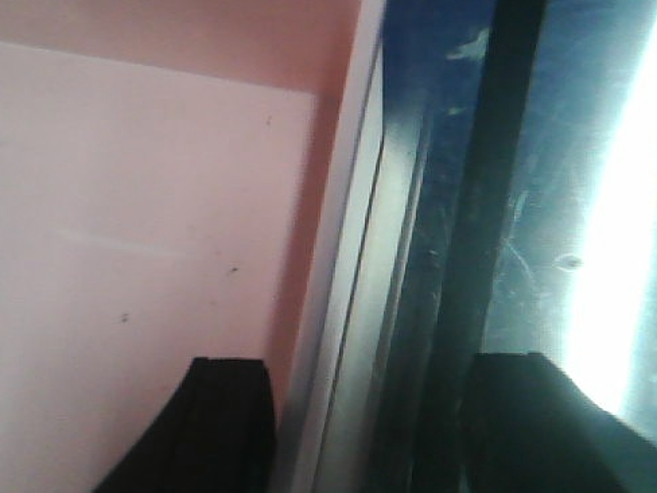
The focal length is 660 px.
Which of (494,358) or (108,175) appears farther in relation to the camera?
(108,175)

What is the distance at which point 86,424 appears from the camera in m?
0.217

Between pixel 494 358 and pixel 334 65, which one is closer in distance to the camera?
pixel 494 358

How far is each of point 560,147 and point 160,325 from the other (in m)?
0.142

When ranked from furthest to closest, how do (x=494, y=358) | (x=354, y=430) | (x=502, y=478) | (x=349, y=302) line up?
(x=354, y=430), (x=349, y=302), (x=494, y=358), (x=502, y=478)

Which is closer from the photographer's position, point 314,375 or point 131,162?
point 314,375

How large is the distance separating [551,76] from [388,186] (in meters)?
0.074

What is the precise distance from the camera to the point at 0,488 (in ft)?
0.713

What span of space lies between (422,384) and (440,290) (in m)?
0.032

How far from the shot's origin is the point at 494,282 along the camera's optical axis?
21.5 cm

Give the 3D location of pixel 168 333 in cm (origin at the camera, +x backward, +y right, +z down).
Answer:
(-21.7, -5.0, 2.8)

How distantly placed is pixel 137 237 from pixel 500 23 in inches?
5.58

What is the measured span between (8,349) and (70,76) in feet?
0.303

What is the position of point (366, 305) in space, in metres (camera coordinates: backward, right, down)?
(-0.181, 0.010, 0.016)

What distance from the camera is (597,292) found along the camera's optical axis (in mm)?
209

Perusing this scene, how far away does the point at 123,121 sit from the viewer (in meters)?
0.227

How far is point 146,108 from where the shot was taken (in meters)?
0.226

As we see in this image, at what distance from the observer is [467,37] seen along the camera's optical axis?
22.7 cm

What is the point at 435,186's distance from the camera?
22.0cm

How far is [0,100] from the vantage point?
23.4 cm

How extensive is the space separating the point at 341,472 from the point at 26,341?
110 mm

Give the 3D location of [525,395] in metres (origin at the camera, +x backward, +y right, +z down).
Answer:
(-0.097, 0.029, 0.022)

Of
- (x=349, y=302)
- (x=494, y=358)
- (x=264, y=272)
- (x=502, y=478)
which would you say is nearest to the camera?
(x=502, y=478)
